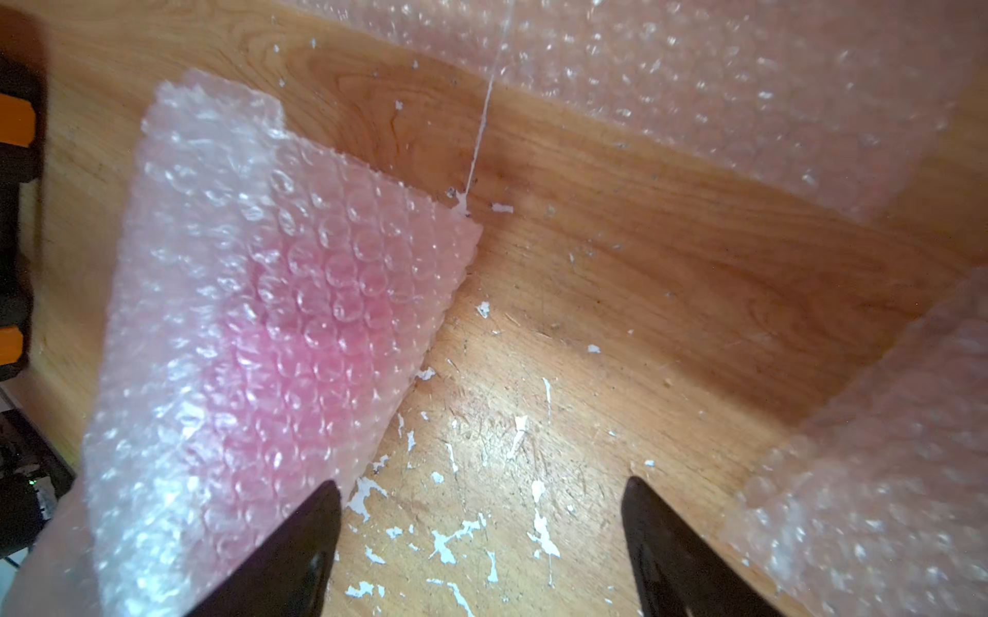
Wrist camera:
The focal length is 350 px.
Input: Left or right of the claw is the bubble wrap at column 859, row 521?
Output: I'd say right.
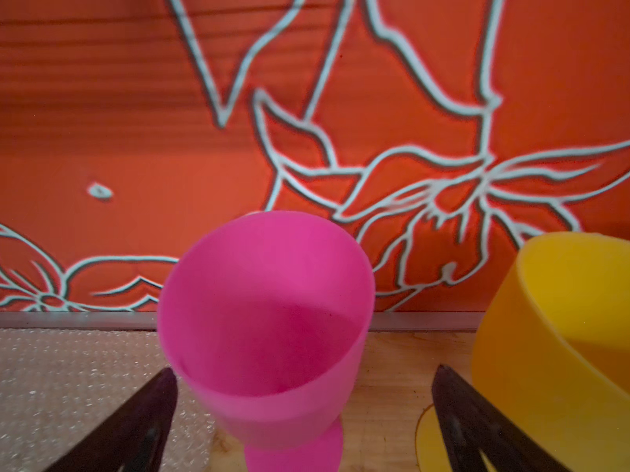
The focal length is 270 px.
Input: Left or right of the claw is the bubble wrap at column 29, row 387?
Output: I'd say left.
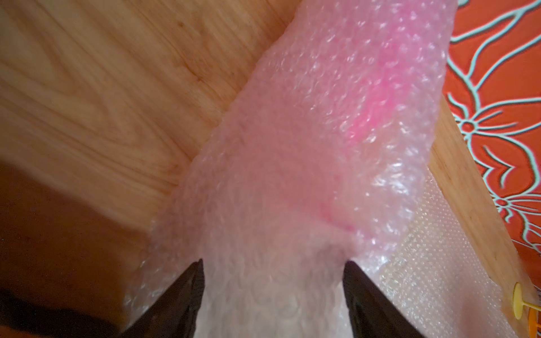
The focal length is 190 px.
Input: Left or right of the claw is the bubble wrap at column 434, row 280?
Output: I'd say right.
